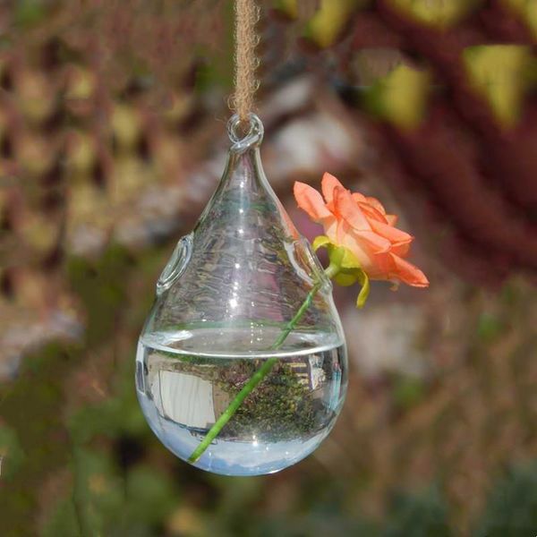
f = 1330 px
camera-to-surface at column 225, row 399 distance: 48.3 centimetres
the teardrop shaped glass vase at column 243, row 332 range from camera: 49.2 centimetres
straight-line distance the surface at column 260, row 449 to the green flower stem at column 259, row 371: 3.0 centimetres
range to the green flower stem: 48.2 centimetres
